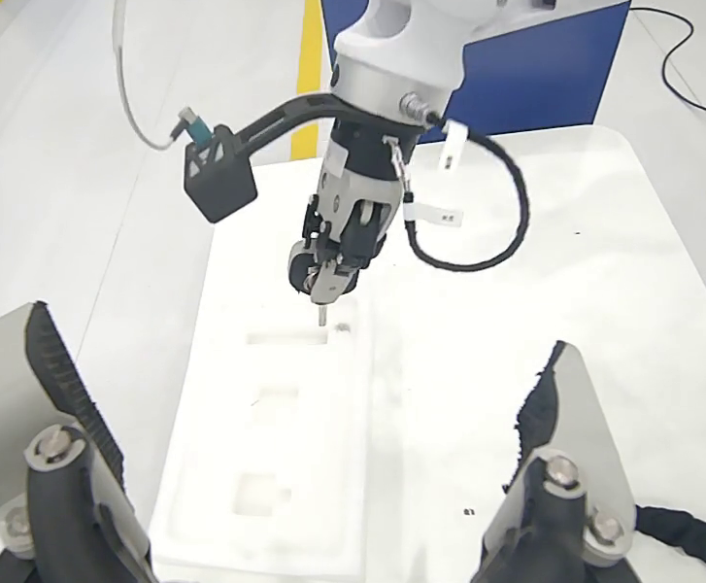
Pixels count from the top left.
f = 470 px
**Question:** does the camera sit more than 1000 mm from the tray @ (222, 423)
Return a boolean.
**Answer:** false

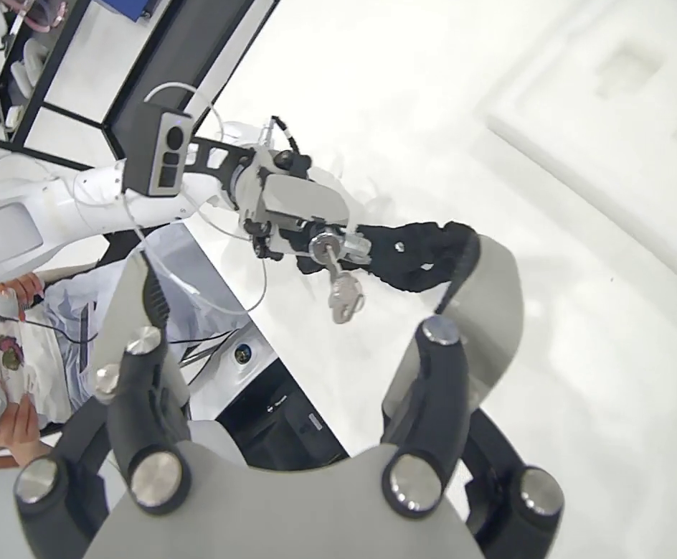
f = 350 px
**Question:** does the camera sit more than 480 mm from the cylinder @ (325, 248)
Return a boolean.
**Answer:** false

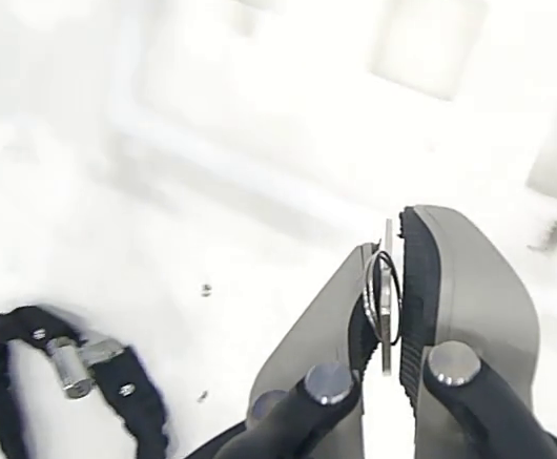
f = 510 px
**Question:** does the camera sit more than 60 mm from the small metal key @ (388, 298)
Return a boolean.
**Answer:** true

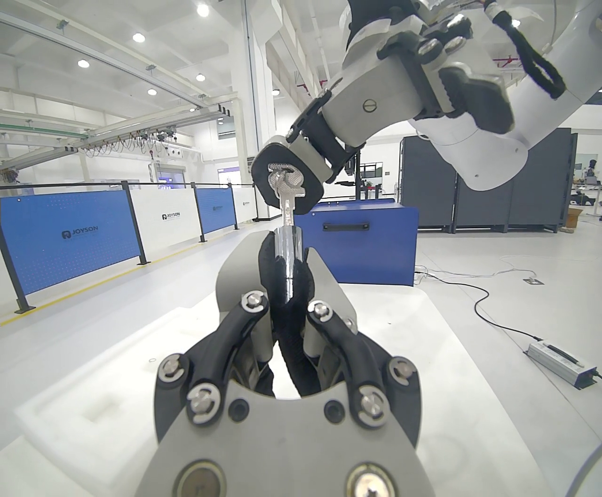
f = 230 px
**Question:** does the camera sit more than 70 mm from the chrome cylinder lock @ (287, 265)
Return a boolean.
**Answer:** true

